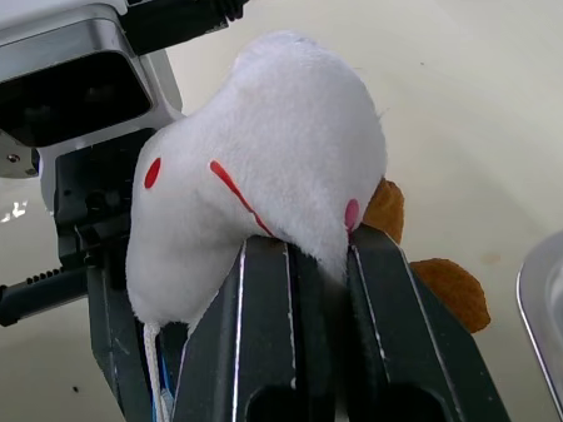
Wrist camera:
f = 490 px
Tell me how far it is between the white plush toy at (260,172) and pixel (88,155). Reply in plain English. Between the white plush toy at (260,172) and pixel (88,155), the distance is 3.9 inches.
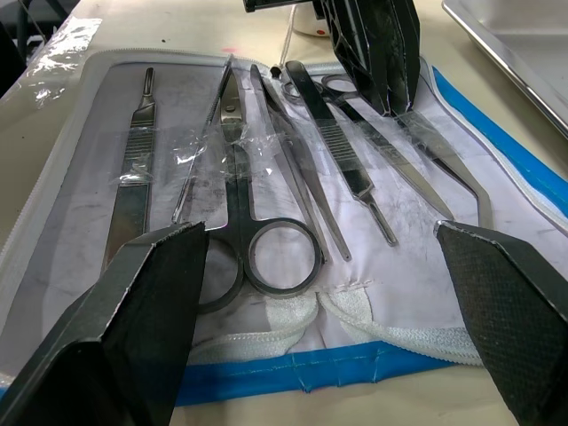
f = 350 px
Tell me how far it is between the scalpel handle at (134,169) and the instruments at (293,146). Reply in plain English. Between the scalpel handle at (134,169) and the instruments at (293,146), the distance is 2.3 inches.
